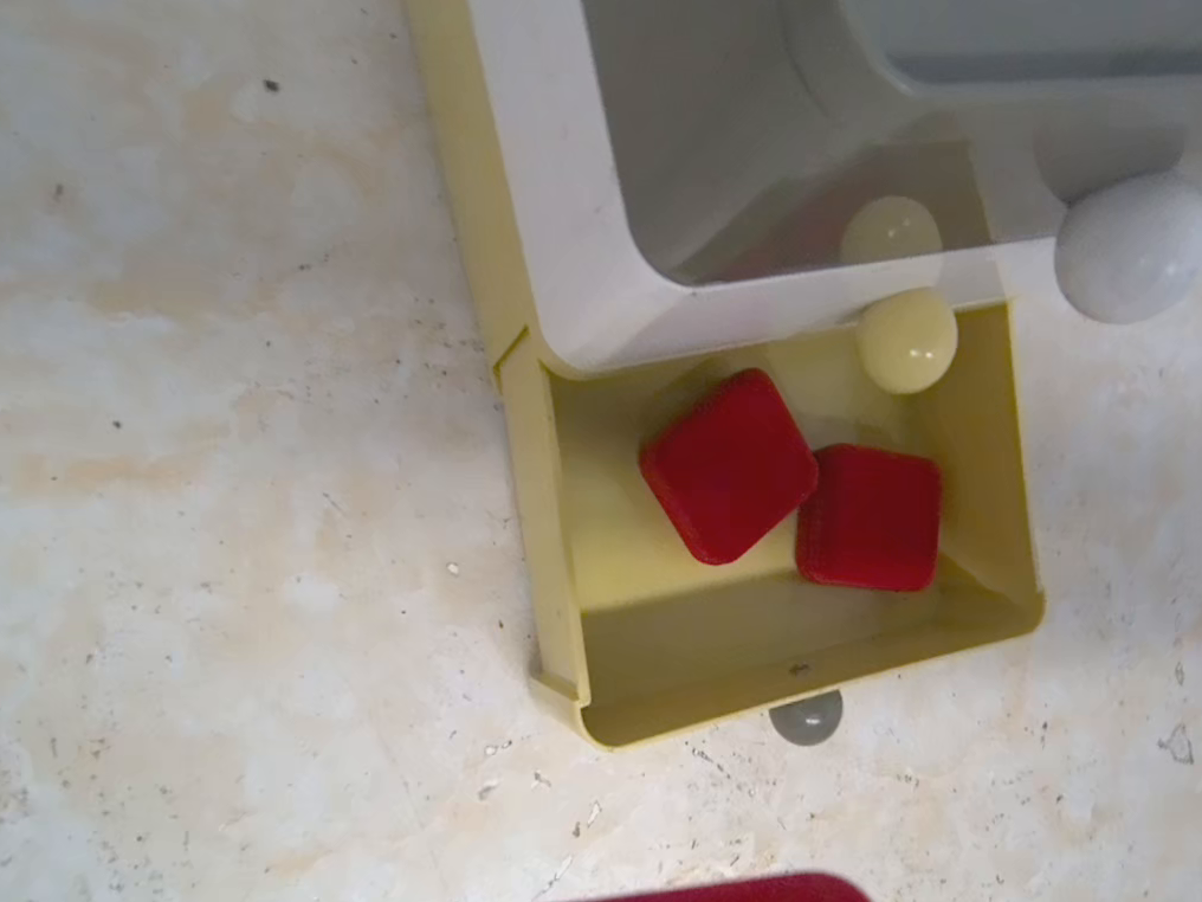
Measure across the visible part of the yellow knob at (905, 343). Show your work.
Real size ≈ 2.8 cm
Opposite edges: (859, 359), (957, 326)
Size in pixels = sqrt((957 - 859)^2 + (359 - 326)^2) = 103 px
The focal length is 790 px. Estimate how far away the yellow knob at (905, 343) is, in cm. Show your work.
Distance from the camera = focal length * real size / size in pixels = 790 * 2.8 / 103 = 21.5 cm
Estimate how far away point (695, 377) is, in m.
0.321
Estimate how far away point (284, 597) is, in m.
0.267
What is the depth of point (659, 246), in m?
0.149
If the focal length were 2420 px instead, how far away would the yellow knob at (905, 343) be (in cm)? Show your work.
Distance from the camera = focal length * real size / size in pixels = 2420 * 2.8 / 103 = 65.8 cm
